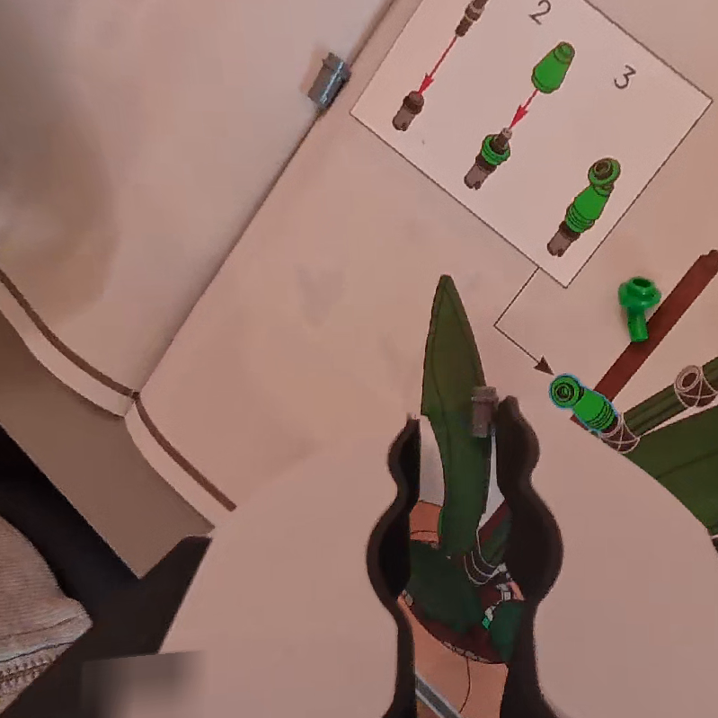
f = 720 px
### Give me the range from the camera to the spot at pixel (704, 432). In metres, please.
It's about 0.127 metres away.

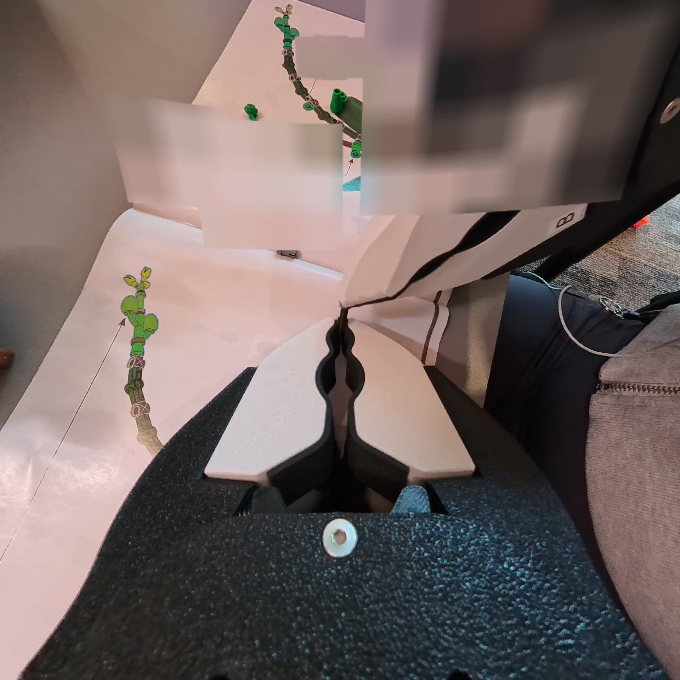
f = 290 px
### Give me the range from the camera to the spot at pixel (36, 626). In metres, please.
It's about 0.106 metres away.

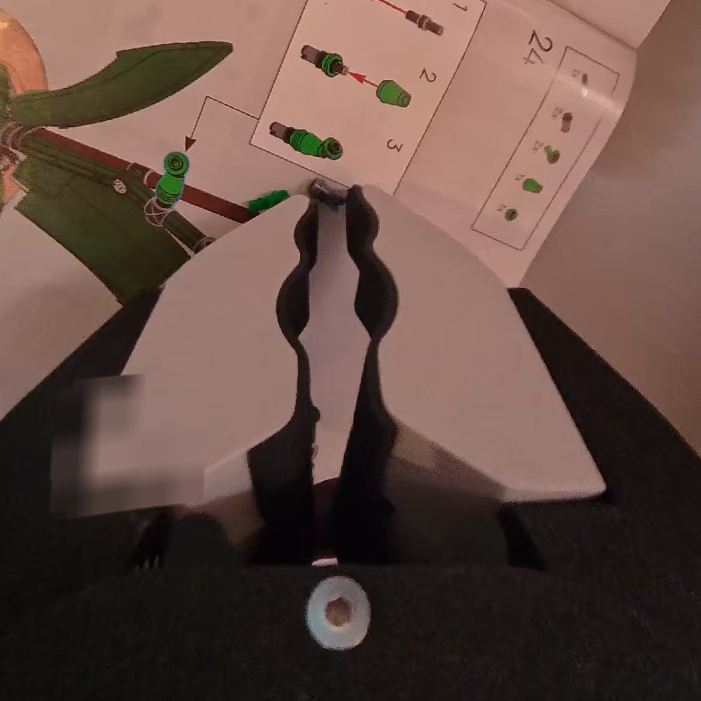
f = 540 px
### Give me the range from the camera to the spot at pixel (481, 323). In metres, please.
It's about 0.088 metres away.

